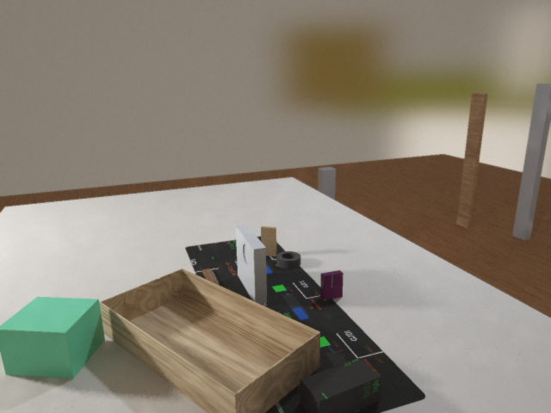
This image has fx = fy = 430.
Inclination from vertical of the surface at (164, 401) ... 90 deg
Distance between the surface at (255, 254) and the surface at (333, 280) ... 15 cm
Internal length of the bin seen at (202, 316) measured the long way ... 31 cm
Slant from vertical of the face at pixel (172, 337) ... 90 deg
